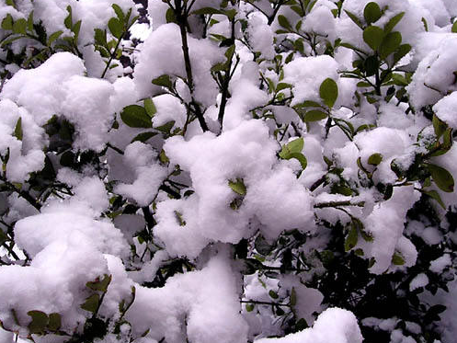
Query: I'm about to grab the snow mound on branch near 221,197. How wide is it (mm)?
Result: 187 millimetres.
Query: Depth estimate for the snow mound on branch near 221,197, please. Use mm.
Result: 678 millimetres.
